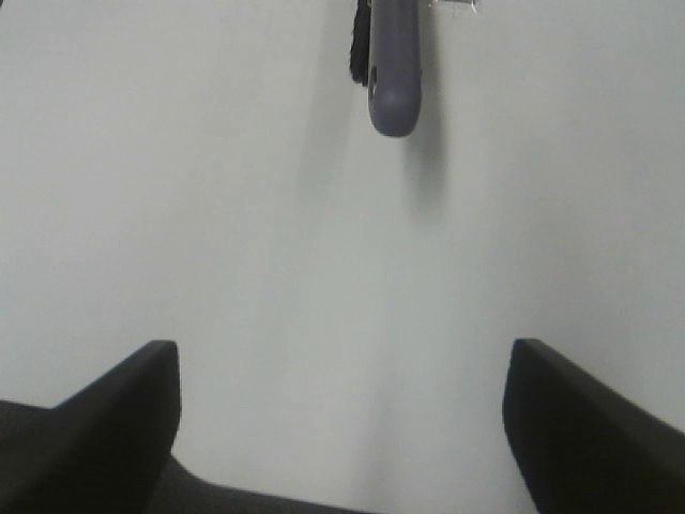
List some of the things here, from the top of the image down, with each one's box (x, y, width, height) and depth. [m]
black brush: [350, 0, 21, 87]; 0.430 m
gray handle tool: [368, 0, 54, 137]; 0.262 m

